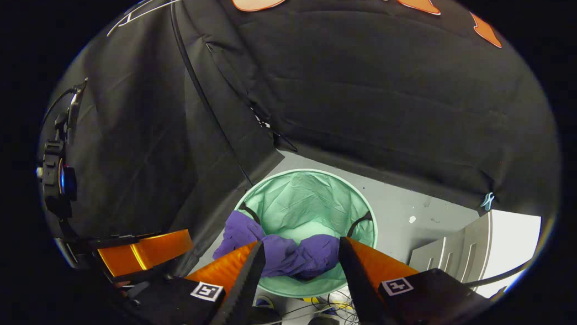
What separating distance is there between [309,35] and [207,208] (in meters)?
1.058

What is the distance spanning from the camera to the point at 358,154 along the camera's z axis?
79.8 cm

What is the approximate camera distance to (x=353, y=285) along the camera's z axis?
8.7cm

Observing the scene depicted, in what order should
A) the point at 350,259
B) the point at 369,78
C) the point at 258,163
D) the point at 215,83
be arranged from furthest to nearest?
the point at 258,163, the point at 215,83, the point at 369,78, the point at 350,259

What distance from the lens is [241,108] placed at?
846mm

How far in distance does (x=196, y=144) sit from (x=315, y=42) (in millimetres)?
727

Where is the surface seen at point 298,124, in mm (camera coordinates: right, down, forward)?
(46, -202, 813)

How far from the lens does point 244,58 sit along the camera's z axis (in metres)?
0.661

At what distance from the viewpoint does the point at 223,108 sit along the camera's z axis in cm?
79.8

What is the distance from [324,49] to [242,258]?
0.662 m

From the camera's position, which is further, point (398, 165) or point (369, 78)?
point (398, 165)

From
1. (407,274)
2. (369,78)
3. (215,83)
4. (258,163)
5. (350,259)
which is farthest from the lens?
(258,163)

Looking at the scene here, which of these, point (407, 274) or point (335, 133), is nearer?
point (407, 274)

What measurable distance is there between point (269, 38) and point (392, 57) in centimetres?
44.3

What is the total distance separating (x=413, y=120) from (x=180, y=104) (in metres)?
0.999

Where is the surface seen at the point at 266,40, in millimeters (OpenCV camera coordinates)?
(-88, -529, 523)

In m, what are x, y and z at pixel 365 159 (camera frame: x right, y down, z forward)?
(0.370, -0.019, 0.799)

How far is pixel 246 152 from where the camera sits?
37.20 inches

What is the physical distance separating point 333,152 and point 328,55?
519mm

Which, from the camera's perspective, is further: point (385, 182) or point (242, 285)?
point (385, 182)

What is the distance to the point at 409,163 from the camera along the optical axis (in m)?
0.687

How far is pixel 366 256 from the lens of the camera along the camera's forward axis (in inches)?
3.93

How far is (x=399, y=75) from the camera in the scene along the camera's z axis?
0.442 meters
